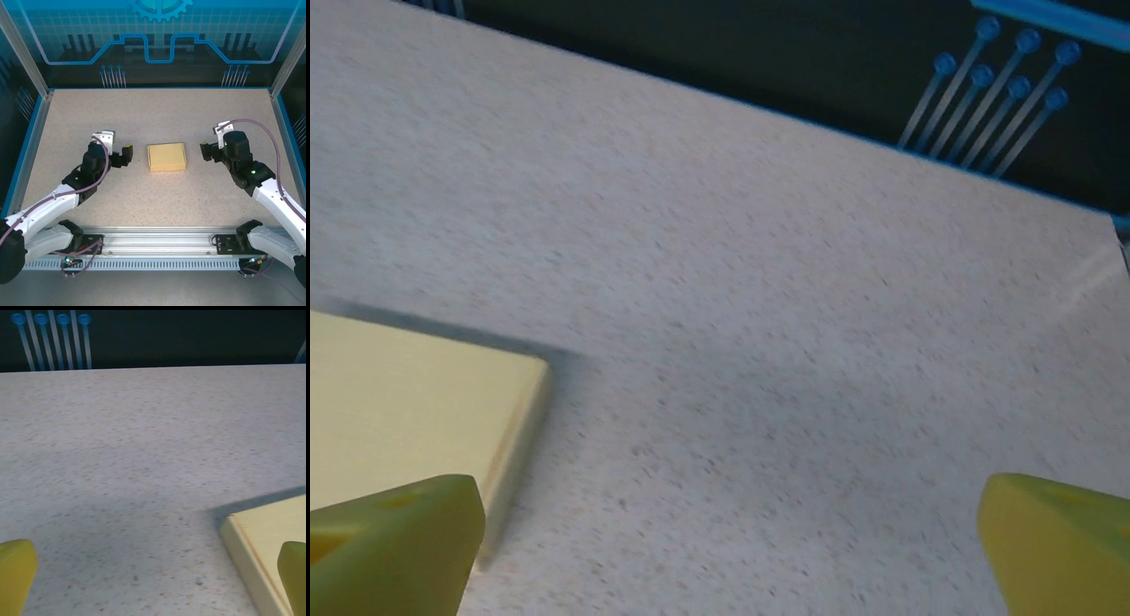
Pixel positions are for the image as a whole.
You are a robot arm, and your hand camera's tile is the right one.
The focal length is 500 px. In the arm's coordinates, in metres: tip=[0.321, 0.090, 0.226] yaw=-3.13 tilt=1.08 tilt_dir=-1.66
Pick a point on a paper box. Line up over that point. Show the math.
Paper box: at (415, 392)
Spot straight below the gripper: (658, 605)
Error right in the picture ≈ -0.140 m
Error up in the picture ≈ 0.095 m
Picture right, in the arm's axes = (cos(yaw), sin(yaw)) = (cos(-3.13), sin(-3.13)) = (-1.000, -0.012)
Picture up, in the arm's axes = (-sin(yaw), cos(yaw)) = (0.012, -1.000)
Move = error right × picture right + error up × picture up = -0.140 × (-1.000, -0.012) + 0.095 × (0.012, -1.000) = (0.141, -0.093) m
Goal = tip + move = (0.321, 0.090) + (0.141, -0.093) = (0.462, -0.003) m
Length of the move = √(0.141² + (-0.093)²) = 0.169 m
Lined up before the move (within 0.02 m)? 0.169 ≥ 0.02, so no
